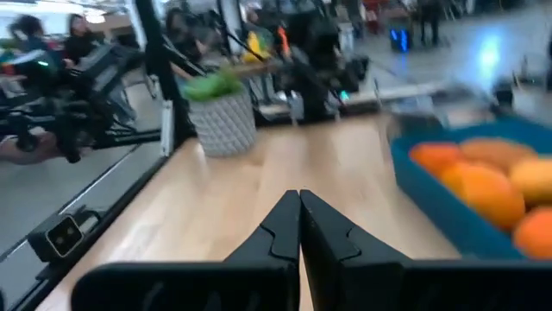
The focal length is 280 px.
### Could you work out the full three-part move from my fingertips to the orange at (533, 230)? Answer in centimeters. Just the number. Count right and down and forward as positive.
20.2, 8.4, 9.7

